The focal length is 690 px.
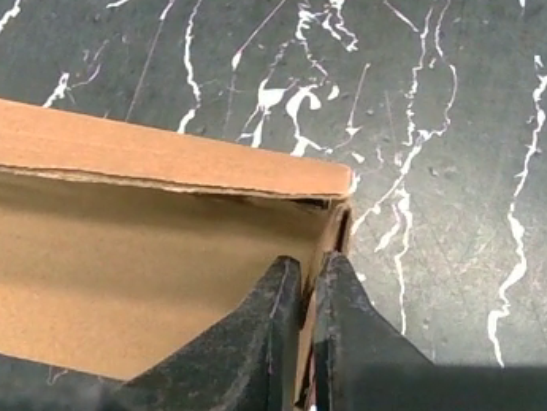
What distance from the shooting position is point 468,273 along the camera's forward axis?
252 mm

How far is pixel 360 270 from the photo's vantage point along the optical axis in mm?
255

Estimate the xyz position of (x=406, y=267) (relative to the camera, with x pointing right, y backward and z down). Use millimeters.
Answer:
(50, -254, 23)

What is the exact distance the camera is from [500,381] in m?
0.032

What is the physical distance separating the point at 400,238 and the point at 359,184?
2.5 centimetres

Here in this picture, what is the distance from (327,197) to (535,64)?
0.149 m

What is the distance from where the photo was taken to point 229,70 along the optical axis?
266 mm

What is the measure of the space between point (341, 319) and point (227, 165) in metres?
0.065

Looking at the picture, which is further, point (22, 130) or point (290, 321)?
point (22, 130)

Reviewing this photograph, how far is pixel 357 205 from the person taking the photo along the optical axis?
257 mm

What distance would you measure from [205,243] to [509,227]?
13.7 cm

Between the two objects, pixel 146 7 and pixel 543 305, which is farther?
pixel 146 7

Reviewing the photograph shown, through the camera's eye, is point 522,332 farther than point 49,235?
Yes

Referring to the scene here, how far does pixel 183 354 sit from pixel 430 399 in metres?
0.063

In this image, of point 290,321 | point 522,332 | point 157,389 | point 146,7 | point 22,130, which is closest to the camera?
point 157,389

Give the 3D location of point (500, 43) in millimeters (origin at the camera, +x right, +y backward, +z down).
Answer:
(89, -261, -64)

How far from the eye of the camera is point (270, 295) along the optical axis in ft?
0.382

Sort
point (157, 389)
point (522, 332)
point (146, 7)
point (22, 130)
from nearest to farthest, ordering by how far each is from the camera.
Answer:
point (157, 389), point (22, 130), point (522, 332), point (146, 7)

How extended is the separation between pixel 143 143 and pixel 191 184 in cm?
2.1

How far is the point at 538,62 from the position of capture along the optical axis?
0.851 ft

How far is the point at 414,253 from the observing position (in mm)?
254

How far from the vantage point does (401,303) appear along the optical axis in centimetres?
25.2

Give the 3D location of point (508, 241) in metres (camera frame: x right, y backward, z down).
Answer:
(0.089, -0.253, 0.014)
